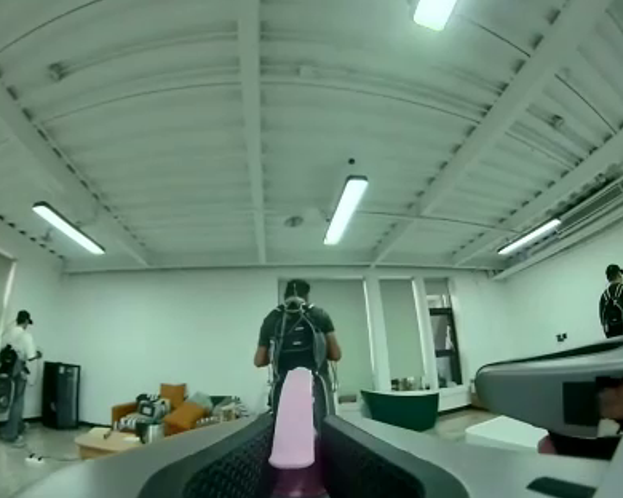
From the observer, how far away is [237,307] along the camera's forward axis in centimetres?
362.4

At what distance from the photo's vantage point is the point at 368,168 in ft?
7.838

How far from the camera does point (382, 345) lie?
12.374 feet

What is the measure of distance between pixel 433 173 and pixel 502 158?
2.553ft

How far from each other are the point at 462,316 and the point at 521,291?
1641mm

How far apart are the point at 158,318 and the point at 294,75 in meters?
3.685

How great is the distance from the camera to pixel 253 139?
174.4 centimetres

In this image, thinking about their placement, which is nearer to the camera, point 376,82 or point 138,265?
point 376,82

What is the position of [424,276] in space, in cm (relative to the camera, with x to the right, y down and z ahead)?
(219.8, 49.4, 446.8)

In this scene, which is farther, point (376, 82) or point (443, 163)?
point (443, 163)

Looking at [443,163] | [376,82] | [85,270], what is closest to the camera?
[376,82]

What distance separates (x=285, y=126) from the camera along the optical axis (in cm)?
190.8

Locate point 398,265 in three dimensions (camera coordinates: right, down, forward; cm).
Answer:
(163.9, 28.6, 442.3)

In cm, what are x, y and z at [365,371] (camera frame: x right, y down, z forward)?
(92.4, 202.3, 365.1)

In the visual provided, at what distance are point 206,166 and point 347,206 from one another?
55.31 inches

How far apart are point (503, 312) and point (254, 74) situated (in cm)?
589.3

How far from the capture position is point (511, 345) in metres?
4.036

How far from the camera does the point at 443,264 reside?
4312mm

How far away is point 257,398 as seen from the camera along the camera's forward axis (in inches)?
120.51

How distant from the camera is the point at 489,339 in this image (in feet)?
13.234

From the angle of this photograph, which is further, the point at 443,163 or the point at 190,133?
the point at 443,163

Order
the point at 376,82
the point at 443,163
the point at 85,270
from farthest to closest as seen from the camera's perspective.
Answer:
the point at 85,270 > the point at 443,163 > the point at 376,82

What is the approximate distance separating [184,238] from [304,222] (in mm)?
1866
